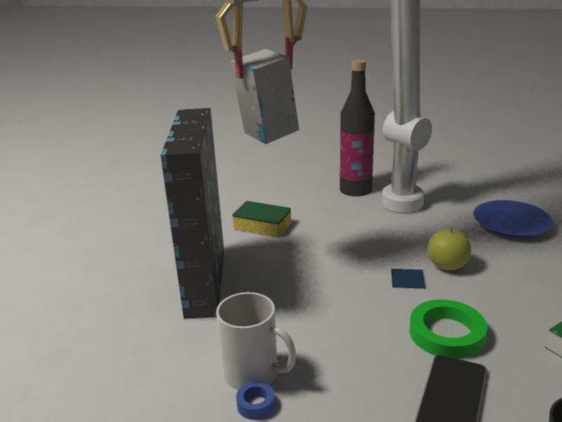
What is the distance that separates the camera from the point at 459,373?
836 millimetres

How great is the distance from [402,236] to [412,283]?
0.17 meters

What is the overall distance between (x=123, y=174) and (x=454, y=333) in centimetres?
94.6

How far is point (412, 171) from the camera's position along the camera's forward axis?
1.25 metres

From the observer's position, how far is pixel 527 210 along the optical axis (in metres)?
1.25

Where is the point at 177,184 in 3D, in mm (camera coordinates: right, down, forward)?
(-152, -39, 869)

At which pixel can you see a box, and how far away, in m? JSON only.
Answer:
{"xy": [194, 211], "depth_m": 0.891}

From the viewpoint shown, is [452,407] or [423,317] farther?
[423,317]

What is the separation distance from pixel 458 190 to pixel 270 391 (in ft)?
2.51

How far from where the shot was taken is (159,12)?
383.0cm

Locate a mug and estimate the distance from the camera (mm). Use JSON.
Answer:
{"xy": [250, 342], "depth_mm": 793}

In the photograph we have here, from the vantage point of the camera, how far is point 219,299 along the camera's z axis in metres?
1.03

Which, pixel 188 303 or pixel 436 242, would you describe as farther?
pixel 436 242

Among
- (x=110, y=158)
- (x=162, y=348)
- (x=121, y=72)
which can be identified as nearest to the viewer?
(x=162, y=348)

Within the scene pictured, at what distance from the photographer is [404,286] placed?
1037 millimetres

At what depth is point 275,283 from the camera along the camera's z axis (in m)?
1.06

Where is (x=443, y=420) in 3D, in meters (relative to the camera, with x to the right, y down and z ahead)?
(0.209, 0.269, 0.763)

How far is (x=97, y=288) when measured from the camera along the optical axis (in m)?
1.07

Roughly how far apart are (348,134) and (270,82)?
413 mm
